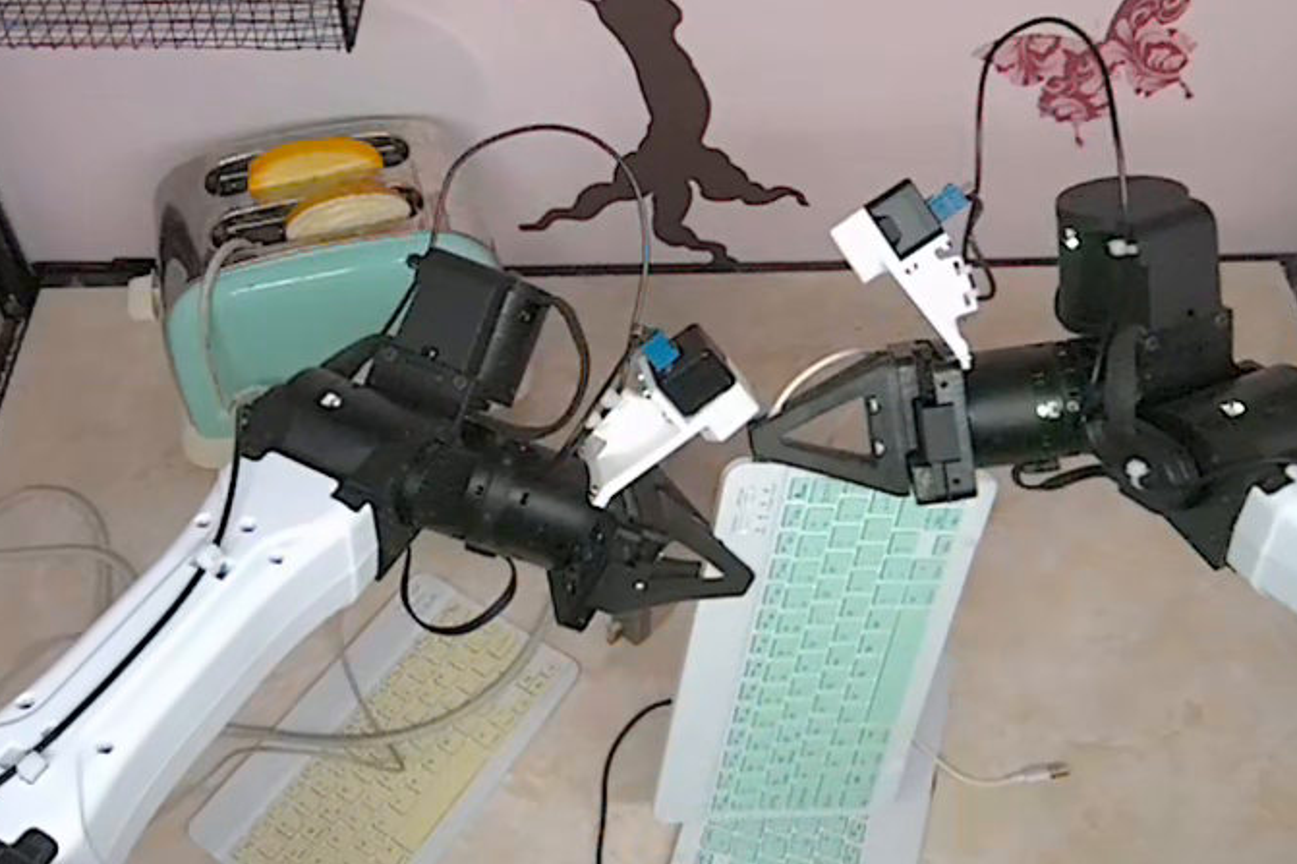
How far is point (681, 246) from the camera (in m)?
1.260
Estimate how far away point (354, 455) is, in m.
0.567
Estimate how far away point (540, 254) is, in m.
1.253
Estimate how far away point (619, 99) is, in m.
1.154
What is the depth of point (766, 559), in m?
0.730
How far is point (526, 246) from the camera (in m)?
1.263
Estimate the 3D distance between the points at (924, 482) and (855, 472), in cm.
4.7
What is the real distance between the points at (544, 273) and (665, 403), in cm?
62.7
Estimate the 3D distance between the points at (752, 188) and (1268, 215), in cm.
46.7
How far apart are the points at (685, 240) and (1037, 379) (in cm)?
63.6
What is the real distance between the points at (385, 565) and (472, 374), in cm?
10.2
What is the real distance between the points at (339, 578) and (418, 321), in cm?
13.6
